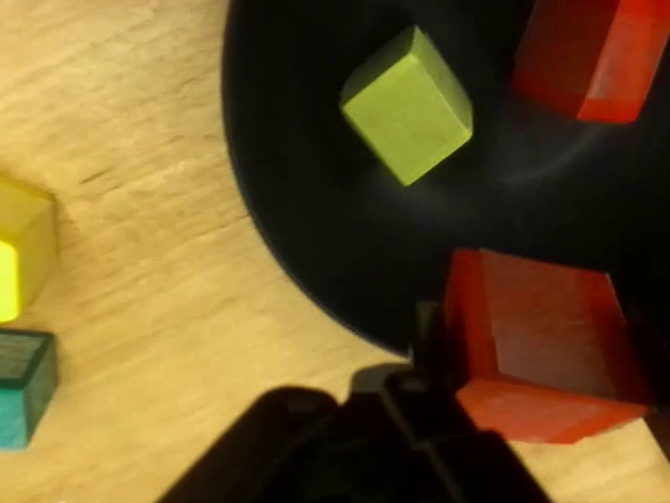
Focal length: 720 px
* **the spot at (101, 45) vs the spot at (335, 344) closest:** the spot at (101, 45)
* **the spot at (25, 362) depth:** 27.0 centimetres
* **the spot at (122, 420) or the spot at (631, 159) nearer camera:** the spot at (631, 159)
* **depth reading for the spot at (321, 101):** 24.4 centimetres
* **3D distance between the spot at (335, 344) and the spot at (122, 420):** 9.4 centimetres
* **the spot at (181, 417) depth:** 30.9 centimetres
